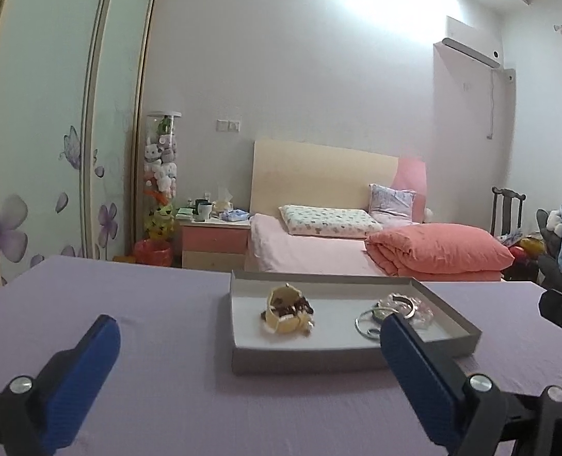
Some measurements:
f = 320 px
Prompt: Which is farther away in this picture, the point at (49,218) or the point at (245,188)? Return JSON.
Response: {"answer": "point at (245,188)"}

Prompt: I need to know: is the point at (228,151) nearer the camera than the point at (438,386) is? Return JSON.
Response: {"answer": false}

Prompt: For this photo, is the point at (225,112) or the point at (20,285) closer to the camera? Return JSON.
Response: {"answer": "point at (20,285)"}

Prompt: Taking depth into account, what's the distance between the point at (438,386) and the point at (20,285) in metres? Return JSON.
Response: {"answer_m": 0.55}

Prompt: Need depth of the point at (123,181) from the camera. (Unit: metres) Return JSON.
Response: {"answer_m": 1.96}

Prompt: How far is the point at (228,151) to the point at (123,181) in metres? Return JSON.
Response: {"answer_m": 0.80}

